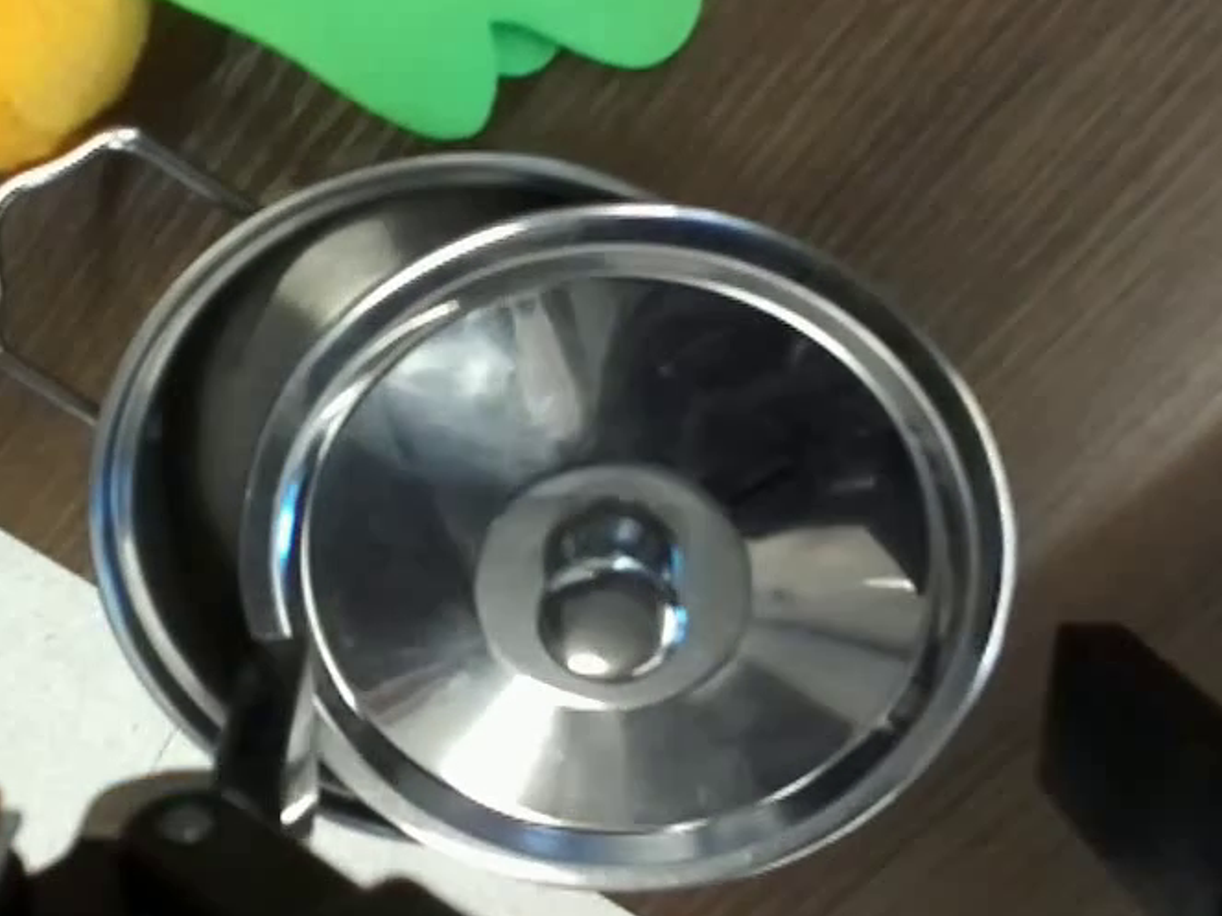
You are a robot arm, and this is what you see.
Edge to edge, the lid spans 0.09 m.
